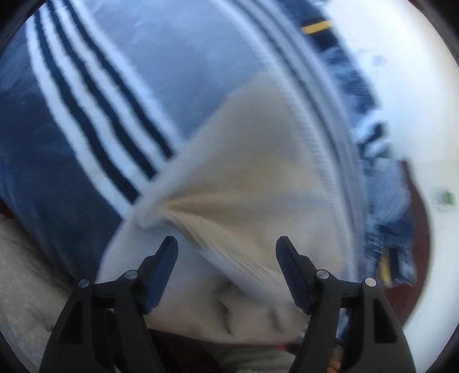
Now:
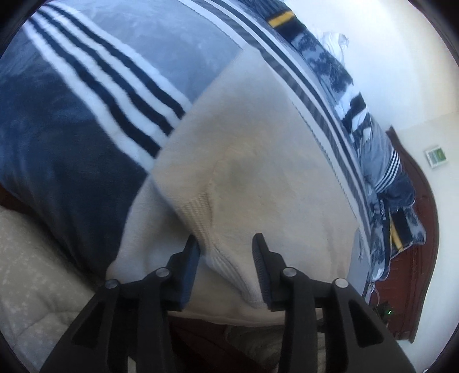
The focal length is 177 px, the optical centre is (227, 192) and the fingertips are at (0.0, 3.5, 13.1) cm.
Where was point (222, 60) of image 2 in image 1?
[230, 75]
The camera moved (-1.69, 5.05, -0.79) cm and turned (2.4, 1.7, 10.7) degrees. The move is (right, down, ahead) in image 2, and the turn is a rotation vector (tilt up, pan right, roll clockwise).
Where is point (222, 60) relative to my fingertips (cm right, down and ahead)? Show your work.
In image 1: (230, 75)
Lens distortion: too large to triangulate
Depth: about 20.3 cm
Right of the camera: about -0.8 cm
Down from the camera: about -19.0 cm
From the fingertips = (right, down, depth) - fingertips = (-0.8, -19.0, 20.3) - (0.0, 3.5, 13.1) = (-0.8, -22.5, 7.2) cm
Would closing now pinch that exact spot? no
